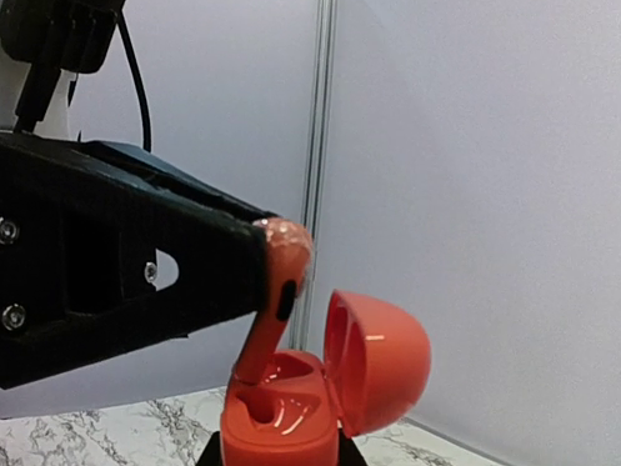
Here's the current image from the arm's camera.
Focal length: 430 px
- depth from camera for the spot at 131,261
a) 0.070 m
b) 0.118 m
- b) 0.118 m
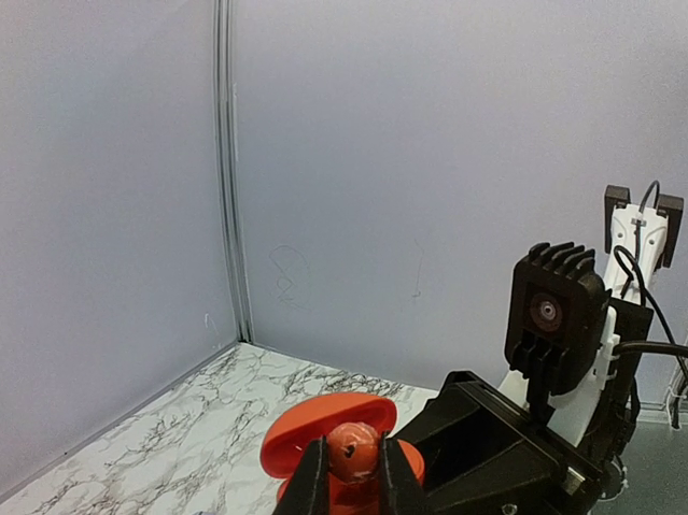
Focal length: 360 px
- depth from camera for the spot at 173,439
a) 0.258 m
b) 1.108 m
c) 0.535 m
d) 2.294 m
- c) 0.535 m
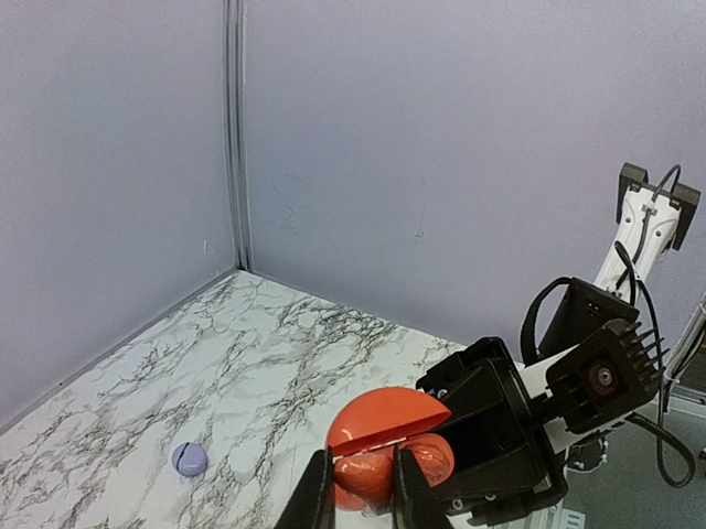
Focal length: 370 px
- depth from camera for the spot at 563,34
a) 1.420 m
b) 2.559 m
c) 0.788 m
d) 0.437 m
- d) 0.437 m
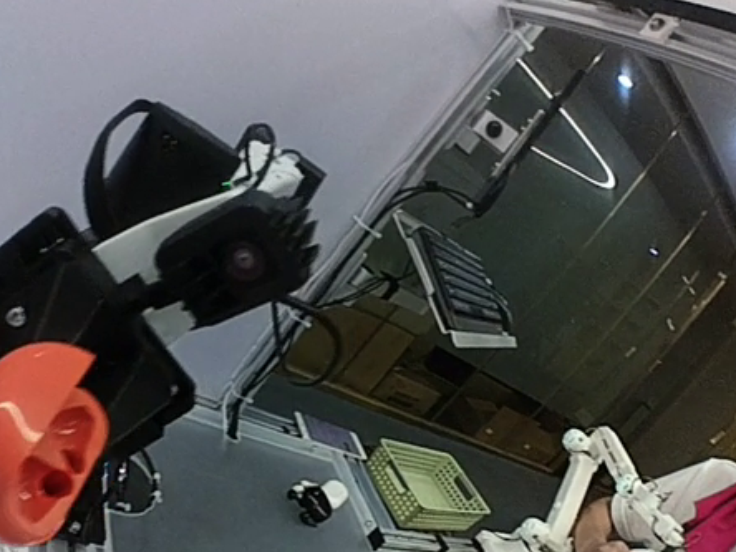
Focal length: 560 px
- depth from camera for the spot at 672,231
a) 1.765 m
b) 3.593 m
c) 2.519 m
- b) 3.593 m
